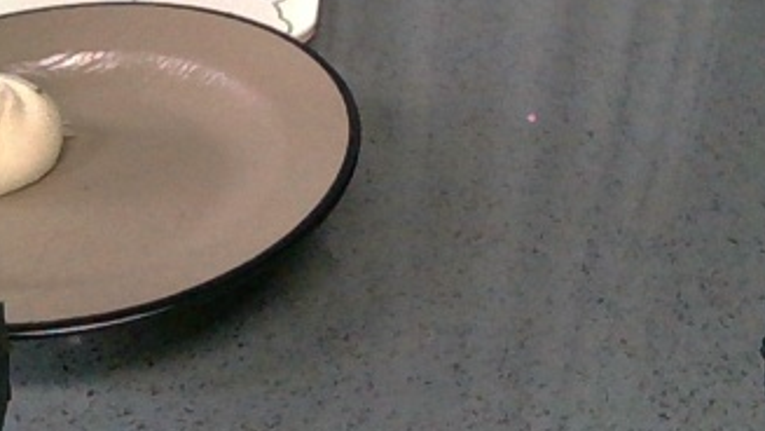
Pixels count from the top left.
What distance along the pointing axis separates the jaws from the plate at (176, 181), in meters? 0.236 meters.
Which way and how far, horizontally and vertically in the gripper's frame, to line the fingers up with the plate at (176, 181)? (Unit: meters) Left 0.055 meters / down 0.139 meters.
